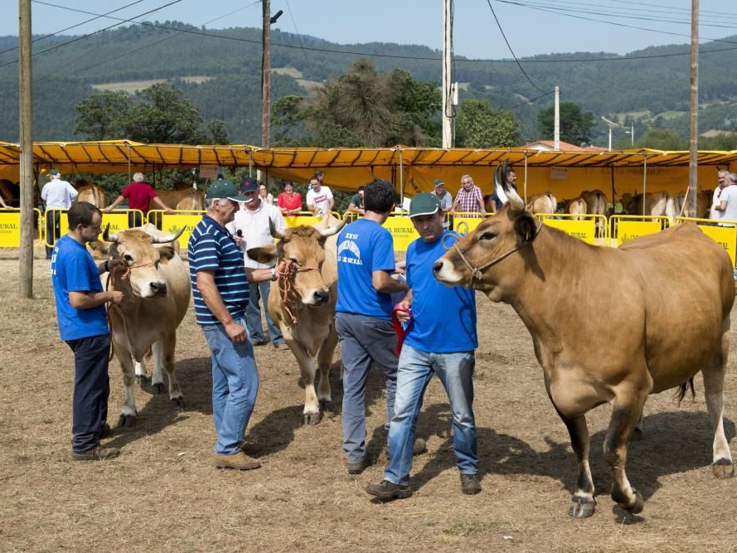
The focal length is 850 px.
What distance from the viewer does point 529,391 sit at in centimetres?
879

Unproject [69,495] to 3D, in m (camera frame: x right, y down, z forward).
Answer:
(-2.10, 1.54, 5.98)

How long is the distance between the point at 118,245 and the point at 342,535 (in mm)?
3671

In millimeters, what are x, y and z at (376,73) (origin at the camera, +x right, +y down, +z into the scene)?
(697, -17050, 71499)

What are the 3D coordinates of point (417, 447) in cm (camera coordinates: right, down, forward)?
(40, 139, 693)

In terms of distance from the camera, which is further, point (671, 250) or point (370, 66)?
point (370, 66)

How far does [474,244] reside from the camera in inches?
212

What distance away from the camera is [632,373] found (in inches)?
209

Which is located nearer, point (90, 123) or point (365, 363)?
point (365, 363)

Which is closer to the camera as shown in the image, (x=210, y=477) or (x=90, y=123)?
(x=210, y=477)

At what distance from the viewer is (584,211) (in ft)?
86.4

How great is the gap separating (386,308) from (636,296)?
182 cm

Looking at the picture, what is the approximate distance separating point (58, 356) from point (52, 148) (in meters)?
14.4

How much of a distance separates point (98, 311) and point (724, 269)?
16.1 feet

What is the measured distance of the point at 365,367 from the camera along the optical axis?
21.1 ft

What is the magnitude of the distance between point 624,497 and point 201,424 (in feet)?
13.1

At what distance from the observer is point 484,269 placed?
210 inches

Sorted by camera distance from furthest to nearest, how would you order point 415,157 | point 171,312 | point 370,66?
point 370,66
point 415,157
point 171,312

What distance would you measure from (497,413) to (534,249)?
2.99m

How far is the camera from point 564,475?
6.30 m

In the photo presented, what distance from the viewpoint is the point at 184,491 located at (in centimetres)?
606

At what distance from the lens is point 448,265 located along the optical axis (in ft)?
17.2

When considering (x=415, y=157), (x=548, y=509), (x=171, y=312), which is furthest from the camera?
(x=415, y=157)
